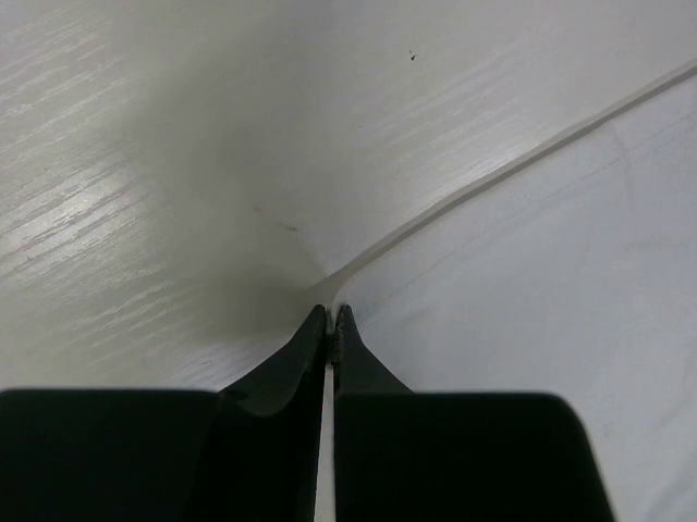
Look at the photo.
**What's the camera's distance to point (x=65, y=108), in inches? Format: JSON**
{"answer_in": 4.3}

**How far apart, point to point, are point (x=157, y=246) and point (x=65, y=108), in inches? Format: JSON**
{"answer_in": 1.7}

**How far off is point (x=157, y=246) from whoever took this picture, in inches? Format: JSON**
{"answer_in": 5.0}

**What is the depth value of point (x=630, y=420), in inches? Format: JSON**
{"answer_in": 8.8}

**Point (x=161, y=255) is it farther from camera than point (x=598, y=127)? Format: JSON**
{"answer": false}

